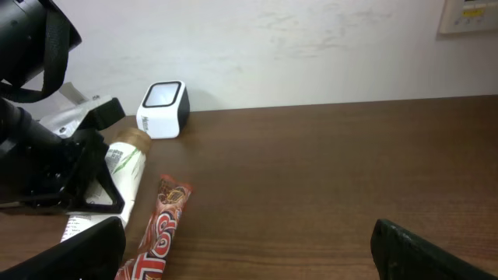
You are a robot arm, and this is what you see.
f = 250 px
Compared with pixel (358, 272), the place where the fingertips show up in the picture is higher.
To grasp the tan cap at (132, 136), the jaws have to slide left.
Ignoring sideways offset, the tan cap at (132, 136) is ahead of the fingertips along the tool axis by 0.211 metres.
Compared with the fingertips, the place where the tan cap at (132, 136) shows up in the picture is higher.
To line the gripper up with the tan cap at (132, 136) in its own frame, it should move 0.142 metres to the left and 0.055 metres down.
